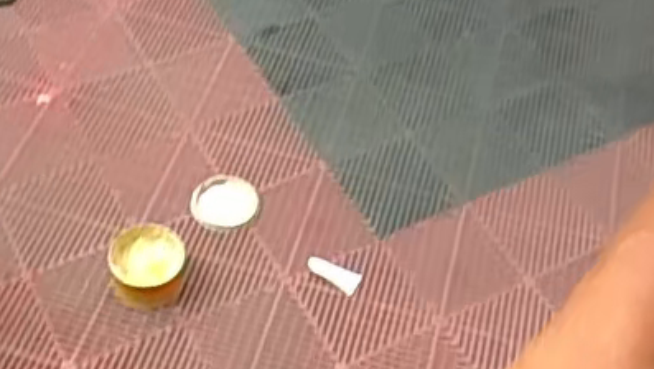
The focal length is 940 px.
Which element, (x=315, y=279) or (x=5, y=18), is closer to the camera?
(x=315, y=279)

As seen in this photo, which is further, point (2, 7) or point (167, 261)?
point (2, 7)

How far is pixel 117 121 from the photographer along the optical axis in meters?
1.933

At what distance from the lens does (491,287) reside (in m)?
1.732

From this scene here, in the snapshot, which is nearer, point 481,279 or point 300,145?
point 481,279

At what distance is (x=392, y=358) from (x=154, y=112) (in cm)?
72.4

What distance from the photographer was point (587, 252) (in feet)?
5.902

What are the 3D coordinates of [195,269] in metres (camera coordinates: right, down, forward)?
(-0.237, 0.153, 1.696)

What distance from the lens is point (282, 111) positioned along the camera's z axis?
78.21 inches

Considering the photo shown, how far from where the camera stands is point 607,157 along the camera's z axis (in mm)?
1931

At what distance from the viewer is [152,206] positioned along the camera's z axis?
180.7 centimetres

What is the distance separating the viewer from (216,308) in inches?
64.83

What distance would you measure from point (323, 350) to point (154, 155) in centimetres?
53.8

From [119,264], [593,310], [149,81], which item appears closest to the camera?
[593,310]

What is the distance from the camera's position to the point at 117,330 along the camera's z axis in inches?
62.54

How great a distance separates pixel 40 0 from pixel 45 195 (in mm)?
636

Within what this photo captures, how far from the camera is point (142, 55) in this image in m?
2.090

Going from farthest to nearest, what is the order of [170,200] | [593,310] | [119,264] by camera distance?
[170,200]
[119,264]
[593,310]

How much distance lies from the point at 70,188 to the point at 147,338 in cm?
38.0

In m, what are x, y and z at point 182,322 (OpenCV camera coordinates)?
(-0.249, 0.236, 1.618)

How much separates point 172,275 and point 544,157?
2.887 feet

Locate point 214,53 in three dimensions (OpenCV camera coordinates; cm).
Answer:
(-25.0, -29.2, 209.8)

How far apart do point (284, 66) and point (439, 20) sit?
0.404 metres
